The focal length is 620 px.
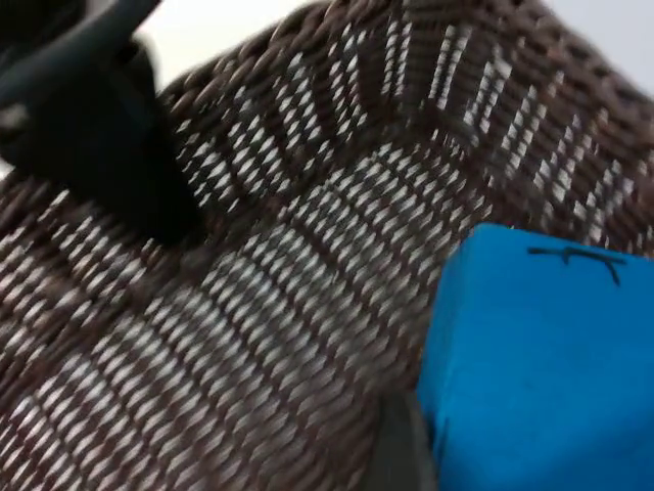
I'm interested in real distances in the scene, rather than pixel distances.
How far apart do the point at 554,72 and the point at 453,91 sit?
0.181 feet

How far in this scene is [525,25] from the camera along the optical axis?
25.0cm

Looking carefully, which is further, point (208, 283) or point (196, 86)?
point (208, 283)

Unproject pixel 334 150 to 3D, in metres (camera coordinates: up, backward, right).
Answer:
(0.054, -0.300, 0.004)

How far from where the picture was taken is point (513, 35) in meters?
0.255

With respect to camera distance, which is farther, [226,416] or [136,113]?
[226,416]

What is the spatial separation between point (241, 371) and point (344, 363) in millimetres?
43

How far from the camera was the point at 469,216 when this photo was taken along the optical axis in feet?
0.956

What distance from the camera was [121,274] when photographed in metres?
0.268

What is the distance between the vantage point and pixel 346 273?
0.911 feet

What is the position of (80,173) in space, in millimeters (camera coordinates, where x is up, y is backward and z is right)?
(27, -186, -73)

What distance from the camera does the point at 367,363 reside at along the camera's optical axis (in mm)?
257

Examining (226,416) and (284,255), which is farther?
(284,255)

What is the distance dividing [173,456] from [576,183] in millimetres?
198

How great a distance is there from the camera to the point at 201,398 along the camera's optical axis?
0.252 meters

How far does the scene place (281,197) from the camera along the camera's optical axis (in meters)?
0.293
